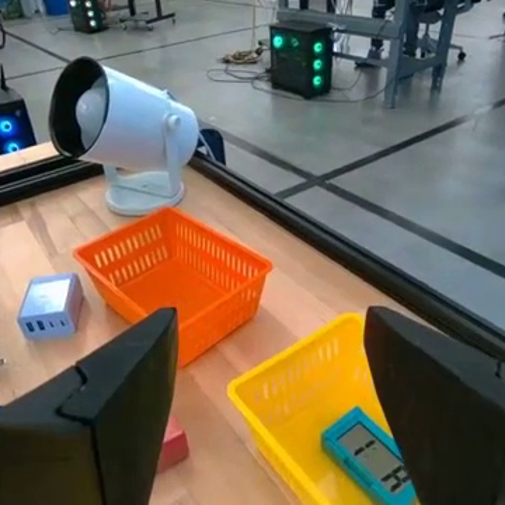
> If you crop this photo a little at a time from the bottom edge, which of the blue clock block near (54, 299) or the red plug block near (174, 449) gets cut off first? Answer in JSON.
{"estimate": "the red plug block"}
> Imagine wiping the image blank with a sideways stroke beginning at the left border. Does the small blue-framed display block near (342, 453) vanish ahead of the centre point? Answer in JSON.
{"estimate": "no"}
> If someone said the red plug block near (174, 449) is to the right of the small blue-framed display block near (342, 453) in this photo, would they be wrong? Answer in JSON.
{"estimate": "yes"}
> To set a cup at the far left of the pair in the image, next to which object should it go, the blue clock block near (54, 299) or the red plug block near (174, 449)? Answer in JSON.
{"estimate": "the blue clock block"}
